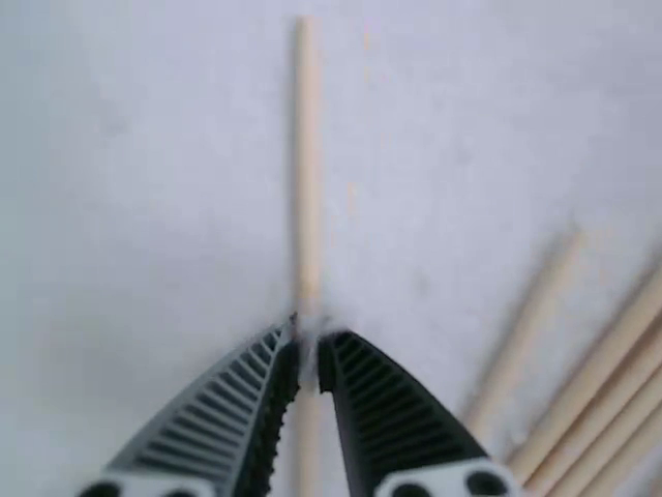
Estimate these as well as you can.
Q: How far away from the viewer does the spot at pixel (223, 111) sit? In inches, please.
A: The camera is 4.9 inches from the spot at pixel (223, 111).
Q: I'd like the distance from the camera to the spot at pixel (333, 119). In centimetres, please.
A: Depth: 12.5 centimetres.
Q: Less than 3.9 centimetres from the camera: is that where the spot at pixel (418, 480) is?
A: no
